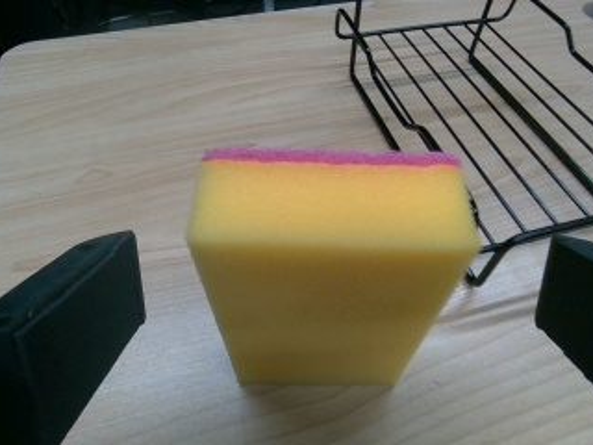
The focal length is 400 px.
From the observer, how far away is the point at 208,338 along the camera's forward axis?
0.626 feet

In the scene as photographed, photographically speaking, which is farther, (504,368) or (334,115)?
(334,115)

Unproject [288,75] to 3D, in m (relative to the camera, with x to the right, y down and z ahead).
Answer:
(-0.006, -0.116, 0.317)

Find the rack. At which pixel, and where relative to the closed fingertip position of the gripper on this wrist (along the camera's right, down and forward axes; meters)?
(517, 130), offset (0.146, -0.072, 0.167)

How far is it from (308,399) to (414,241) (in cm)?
10.9

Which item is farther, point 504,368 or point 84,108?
point 84,108

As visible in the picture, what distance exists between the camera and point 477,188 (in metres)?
0.248

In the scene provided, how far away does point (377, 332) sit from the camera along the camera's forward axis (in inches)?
5.21

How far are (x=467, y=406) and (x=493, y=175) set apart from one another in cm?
14.7

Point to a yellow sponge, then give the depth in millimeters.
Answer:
(332, 269), 103 millimeters

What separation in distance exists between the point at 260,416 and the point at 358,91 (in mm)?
235

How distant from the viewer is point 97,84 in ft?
1.011

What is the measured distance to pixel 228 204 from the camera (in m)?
0.100

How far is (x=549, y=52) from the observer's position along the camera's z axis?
1.121 ft

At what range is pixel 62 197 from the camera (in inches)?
9.50

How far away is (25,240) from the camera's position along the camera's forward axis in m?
0.223

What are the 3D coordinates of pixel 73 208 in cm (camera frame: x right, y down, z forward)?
(-13.1, -0.8, 23.6)

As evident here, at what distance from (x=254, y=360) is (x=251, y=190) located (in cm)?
8.1

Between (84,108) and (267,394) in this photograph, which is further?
(84,108)
